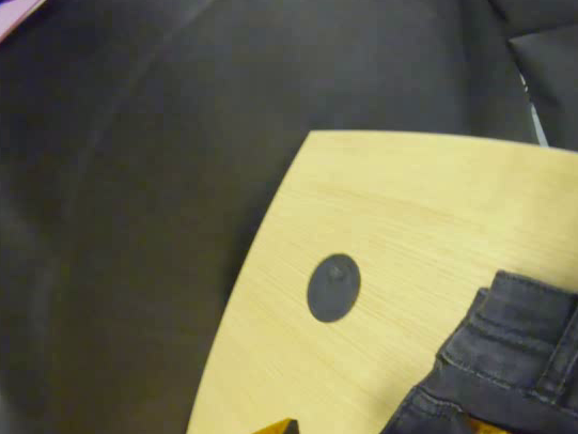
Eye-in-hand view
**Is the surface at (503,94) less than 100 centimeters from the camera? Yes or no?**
Yes.

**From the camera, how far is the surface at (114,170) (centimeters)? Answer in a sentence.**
The depth of the surface at (114,170) is 27.0 centimeters.

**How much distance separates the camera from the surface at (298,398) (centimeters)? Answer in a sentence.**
The surface at (298,398) has a depth from the camera of 23.4 centimeters.

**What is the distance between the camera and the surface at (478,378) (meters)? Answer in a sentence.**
The surface at (478,378) lies at roughly 0.126 meters from the camera.

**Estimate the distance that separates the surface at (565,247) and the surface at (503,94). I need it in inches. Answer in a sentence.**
From the surface at (565,247) to the surface at (503,94) it is 18.7 inches.

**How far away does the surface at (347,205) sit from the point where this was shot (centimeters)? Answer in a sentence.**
In this image, the depth of the surface at (347,205) is roughly 27.3 centimeters.

